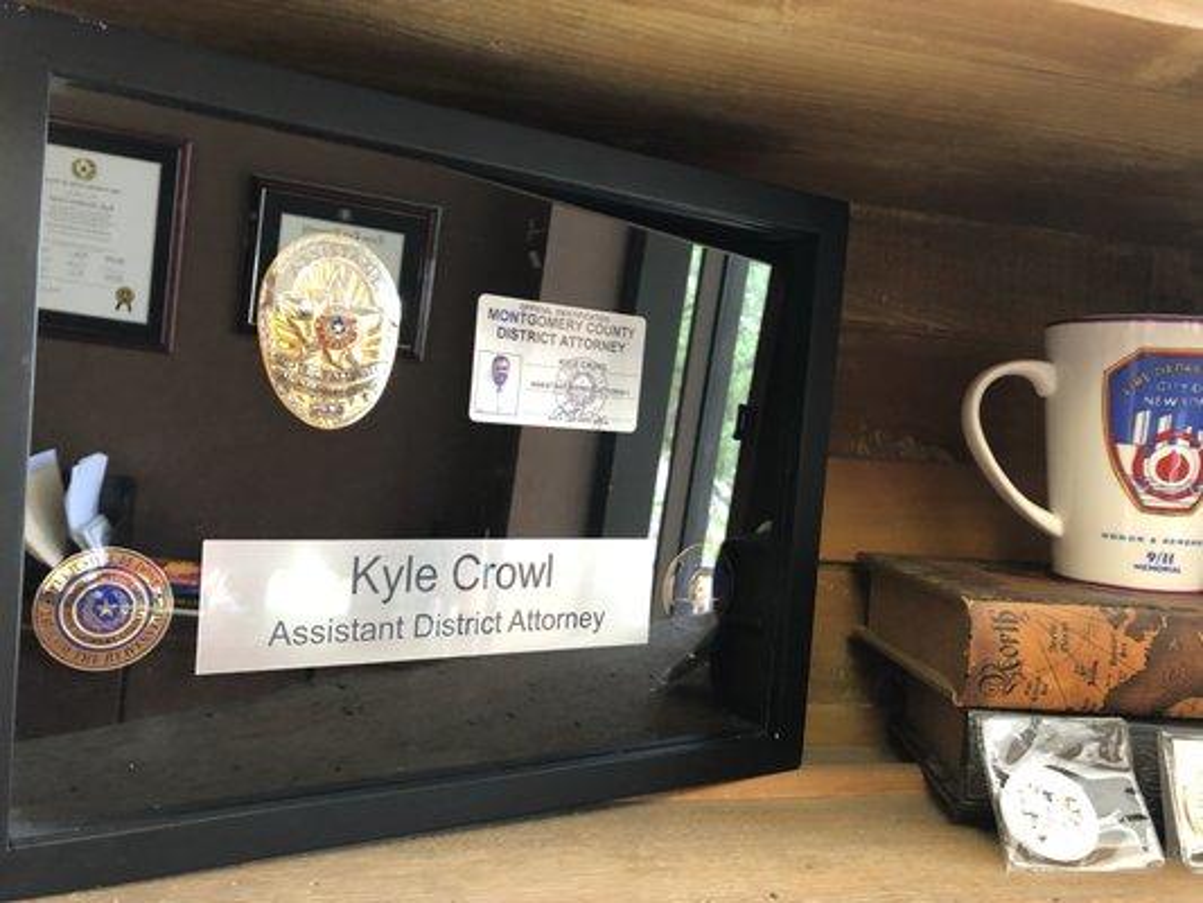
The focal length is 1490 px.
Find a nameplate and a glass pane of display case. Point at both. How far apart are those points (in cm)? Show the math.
Nameplate: at (414, 599), depth ≈ 65.3 cm
Glass pane of display case: at (364, 463), depth ≈ 63.8 cm
Difference in the image plane ≈ 6.3 cm
Depth difference = 65.3 − 63.8 = 1.5 cm
Straight-line distance = √(difference in the image plane² + depth difference²) = √(6.3² + 1.5²) = 6.5 cm
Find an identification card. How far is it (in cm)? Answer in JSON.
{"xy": [556, 366], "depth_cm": 67.8}
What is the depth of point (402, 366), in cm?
64.1
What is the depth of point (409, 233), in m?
0.63
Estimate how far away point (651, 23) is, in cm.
63.1
